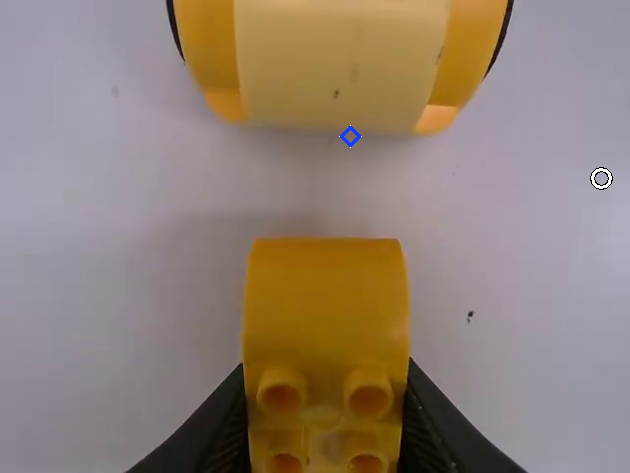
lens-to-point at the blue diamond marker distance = 3.8 inches
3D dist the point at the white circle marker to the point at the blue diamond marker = 2.6 inches
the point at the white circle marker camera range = 3.9 inches
